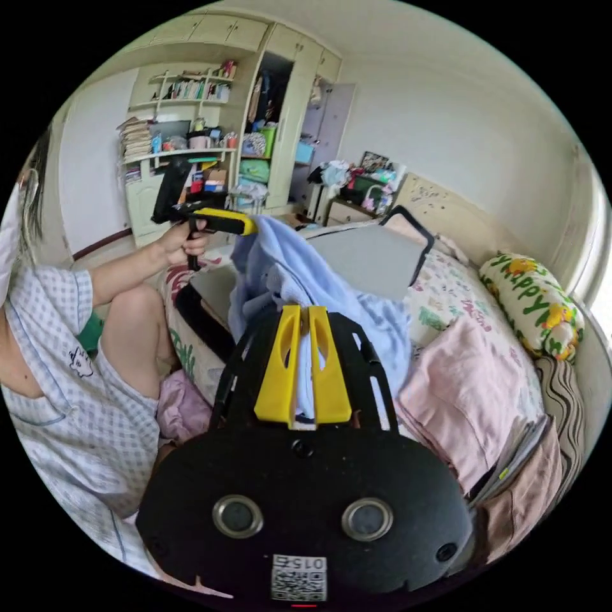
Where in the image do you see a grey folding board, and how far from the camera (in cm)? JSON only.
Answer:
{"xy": [363, 255], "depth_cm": 74.0}

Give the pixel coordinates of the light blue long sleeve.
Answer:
[280, 261]

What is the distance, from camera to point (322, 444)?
4.5cm

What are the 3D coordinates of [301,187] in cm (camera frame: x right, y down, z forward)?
(-7.7, -195.7, 248.4)

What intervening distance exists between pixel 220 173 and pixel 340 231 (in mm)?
1699

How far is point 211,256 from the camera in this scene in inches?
19.05

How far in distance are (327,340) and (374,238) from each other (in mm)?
1104

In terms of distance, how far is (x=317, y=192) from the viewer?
6.357ft

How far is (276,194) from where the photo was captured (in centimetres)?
215.5

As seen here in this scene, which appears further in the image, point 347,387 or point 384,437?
point 347,387

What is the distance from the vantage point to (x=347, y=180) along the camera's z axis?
174.8 centimetres

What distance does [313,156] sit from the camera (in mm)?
2129

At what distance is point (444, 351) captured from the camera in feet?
1.152

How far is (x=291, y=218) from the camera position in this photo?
2062 mm

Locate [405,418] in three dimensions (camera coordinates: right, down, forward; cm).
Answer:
(19.0, 20.7, 27.6)

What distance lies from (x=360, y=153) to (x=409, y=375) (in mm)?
2675

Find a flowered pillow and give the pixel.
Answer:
(535,299)

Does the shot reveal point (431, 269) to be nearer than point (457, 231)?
Yes

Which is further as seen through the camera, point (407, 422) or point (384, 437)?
point (407, 422)

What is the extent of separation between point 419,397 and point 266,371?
36.0 centimetres
